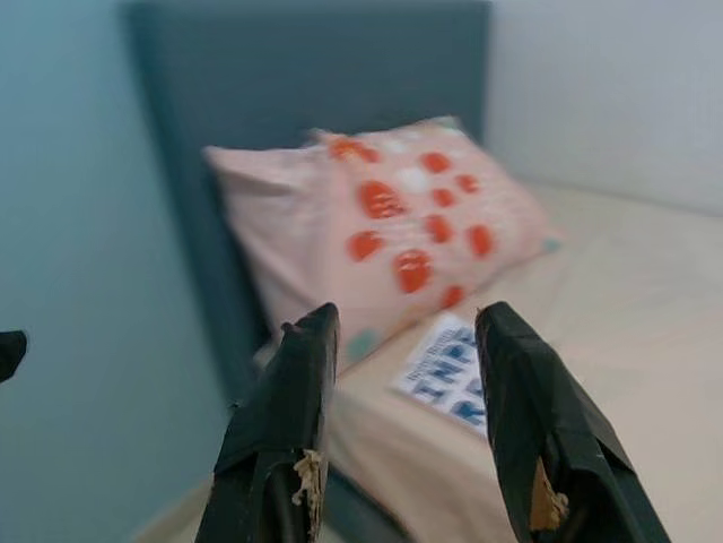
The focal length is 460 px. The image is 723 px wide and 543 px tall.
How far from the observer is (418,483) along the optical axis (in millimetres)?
549

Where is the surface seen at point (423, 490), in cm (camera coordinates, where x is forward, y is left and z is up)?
(54.8, -7.4, -26.5)

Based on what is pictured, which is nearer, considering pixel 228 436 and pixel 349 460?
pixel 228 436

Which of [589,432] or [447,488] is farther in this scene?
[447,488]

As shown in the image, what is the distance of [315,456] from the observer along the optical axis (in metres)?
0.067

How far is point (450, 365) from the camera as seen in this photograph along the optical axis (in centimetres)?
61.1

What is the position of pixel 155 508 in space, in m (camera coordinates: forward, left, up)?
(0.829, 0.373, -0.435)

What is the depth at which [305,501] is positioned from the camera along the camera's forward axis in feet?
0.221

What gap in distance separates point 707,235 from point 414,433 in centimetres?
72.8

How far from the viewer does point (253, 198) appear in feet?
2.012

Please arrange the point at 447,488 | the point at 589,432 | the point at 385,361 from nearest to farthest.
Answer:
the point at 589,432, the point at 447,488, the point at 385,361

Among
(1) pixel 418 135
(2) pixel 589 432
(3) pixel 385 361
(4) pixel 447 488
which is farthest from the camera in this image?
(1) pixel 418 135

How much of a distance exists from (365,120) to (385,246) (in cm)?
31.2

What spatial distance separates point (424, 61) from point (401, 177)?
0.345 metres

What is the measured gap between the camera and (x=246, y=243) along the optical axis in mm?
629

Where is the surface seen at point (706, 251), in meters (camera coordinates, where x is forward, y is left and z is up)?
(0.830, -0.630, 0.031)

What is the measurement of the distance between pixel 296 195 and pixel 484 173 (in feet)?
1.305

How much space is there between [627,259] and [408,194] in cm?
43.4

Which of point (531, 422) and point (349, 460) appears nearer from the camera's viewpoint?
point (531, 422)

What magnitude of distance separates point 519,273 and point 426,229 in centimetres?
23.2

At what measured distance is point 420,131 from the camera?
2.794 feet

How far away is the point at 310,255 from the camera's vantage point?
609 mm

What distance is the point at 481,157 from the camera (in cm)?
87.7
